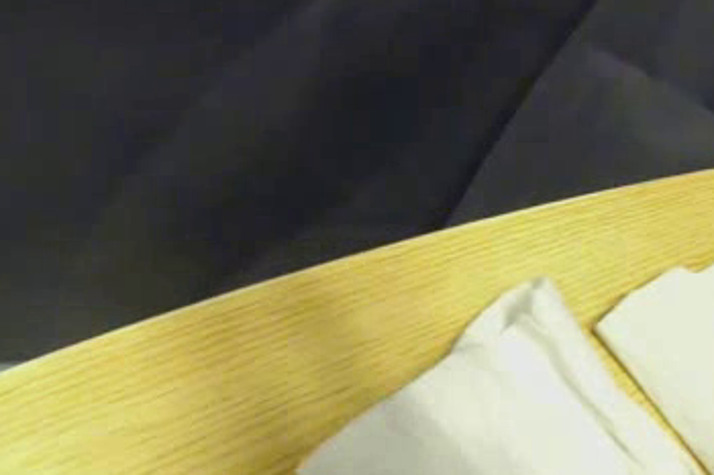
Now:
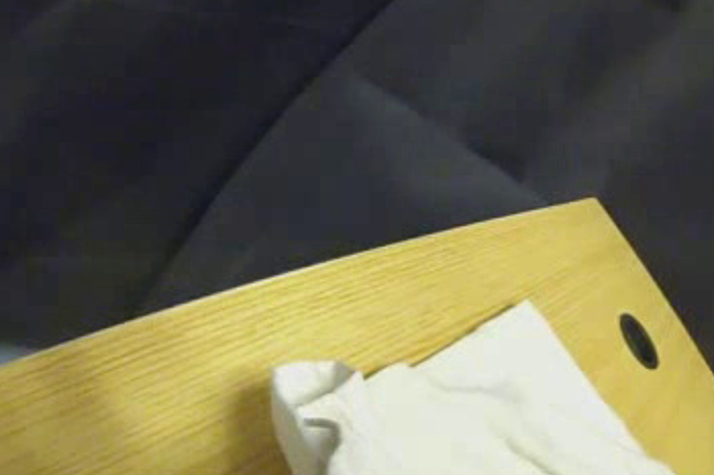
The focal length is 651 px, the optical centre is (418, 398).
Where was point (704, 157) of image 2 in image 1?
out of view
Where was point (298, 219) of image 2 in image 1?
[561, 183]
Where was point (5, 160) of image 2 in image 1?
[284, 137]
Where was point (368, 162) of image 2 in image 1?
[619, 126]
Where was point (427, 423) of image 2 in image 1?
[698, 322]
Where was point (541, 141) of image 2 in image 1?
out of view
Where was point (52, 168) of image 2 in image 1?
[328, 144]
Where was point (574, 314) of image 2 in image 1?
out of view
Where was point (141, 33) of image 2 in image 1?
[397, 19]
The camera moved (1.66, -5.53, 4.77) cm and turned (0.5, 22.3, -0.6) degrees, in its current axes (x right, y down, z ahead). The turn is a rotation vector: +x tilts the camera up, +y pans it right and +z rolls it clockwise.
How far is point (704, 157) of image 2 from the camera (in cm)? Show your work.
Same point in image 1: out of view, so can't triangulate
Estimated depth ≈ 55.3 cm
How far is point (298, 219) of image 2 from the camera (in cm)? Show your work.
Same point in image 1: (561, 183)
Lens distortion: too large to triangulate
Estimated depth ≈ 66.0 cm
